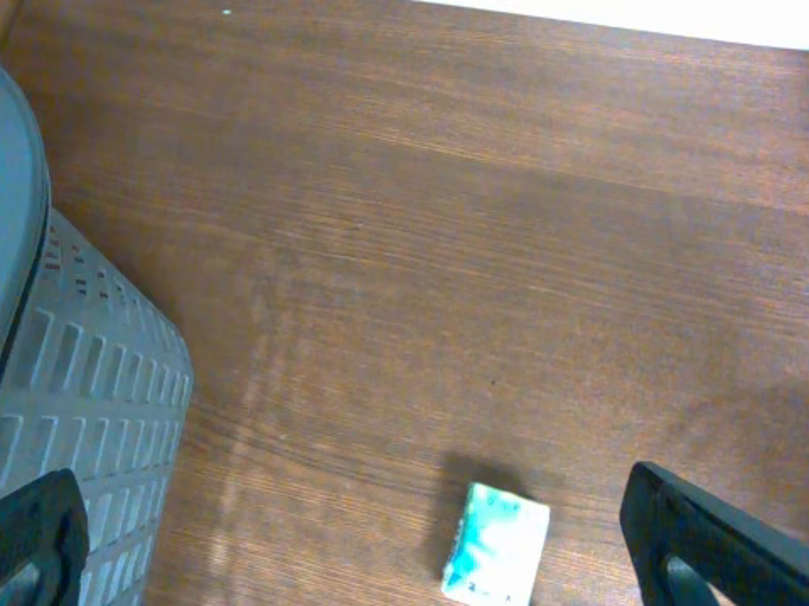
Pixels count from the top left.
> how far is the grey slatted basket near (5, 362) in front of gripper along the direction its pointing
approx. 2.3 inches
> How far is the grey slatted basket near (5, 362) displaced sideways from the gripper fingers?
3.9 inches to the left
